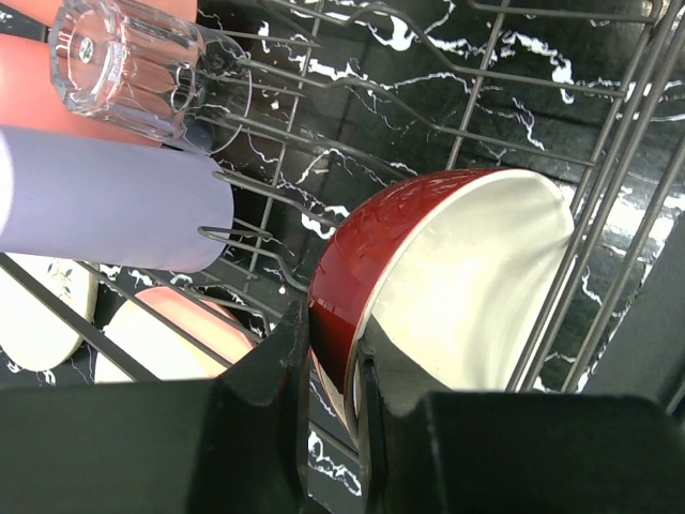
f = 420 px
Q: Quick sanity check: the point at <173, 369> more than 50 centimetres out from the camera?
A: No.
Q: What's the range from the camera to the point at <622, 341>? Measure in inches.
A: 8.4
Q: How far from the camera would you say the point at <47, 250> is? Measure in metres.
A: 0.211
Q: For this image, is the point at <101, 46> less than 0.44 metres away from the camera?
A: Yes.
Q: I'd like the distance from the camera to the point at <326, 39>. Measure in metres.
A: 0.285
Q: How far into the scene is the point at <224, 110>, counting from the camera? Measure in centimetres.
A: 28.4
